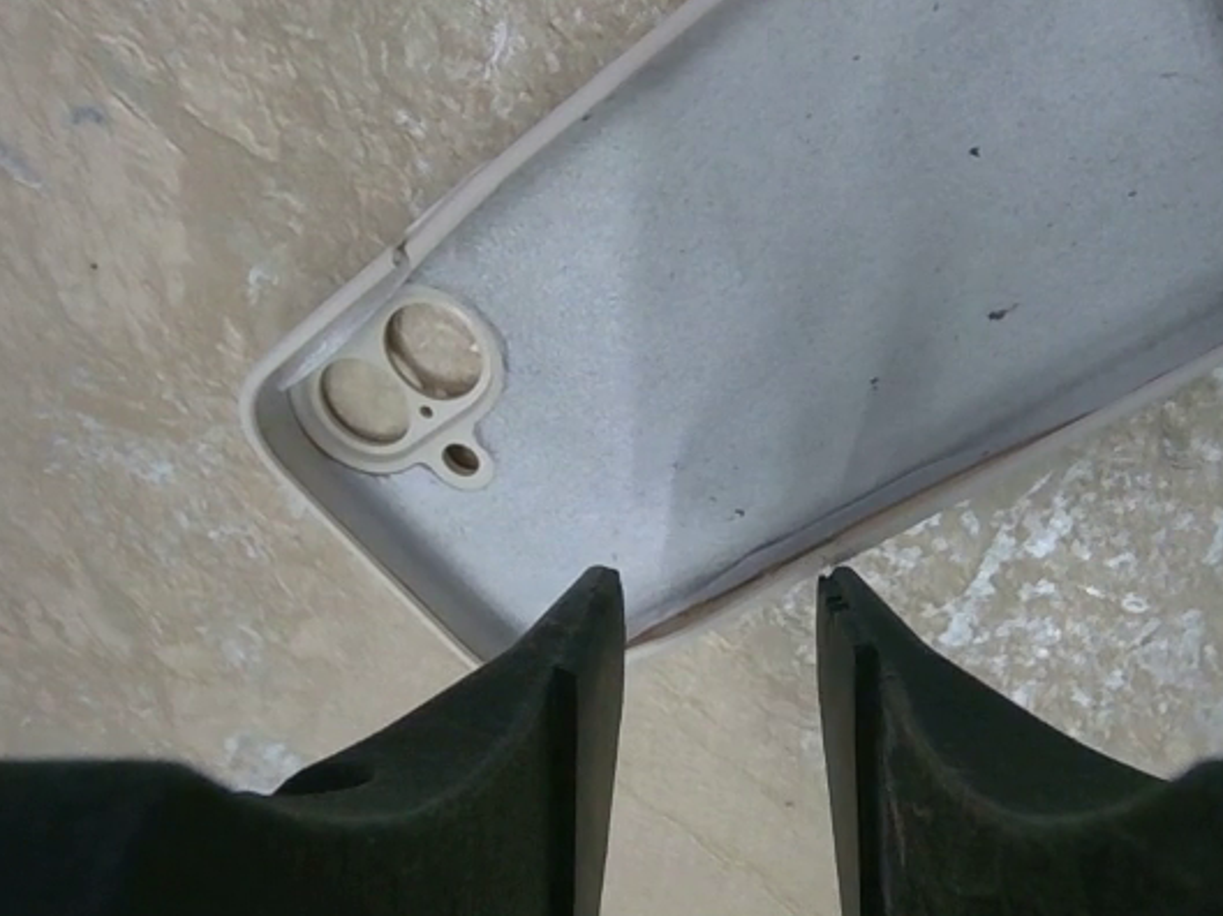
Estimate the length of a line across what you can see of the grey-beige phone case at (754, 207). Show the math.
Physical size ≈ 8.2 cm
Endpoints: (659, 26), (917, 518)
Size in the image = √((917 − 659)² + (518 − 26)²) = 556 px
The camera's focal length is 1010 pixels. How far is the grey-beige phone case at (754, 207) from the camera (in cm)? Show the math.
Distance = focal length × physical size / size in the image = 1010 × 8.2 / 556 = 14.9 cm
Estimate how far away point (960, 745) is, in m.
0.08
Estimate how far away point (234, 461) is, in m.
0.18
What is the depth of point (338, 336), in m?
0.16
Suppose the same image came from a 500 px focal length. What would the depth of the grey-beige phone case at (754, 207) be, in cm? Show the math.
Distance = focal length × physical size / size in the image = 500 × 8.2 / 556 = 7.4 cm
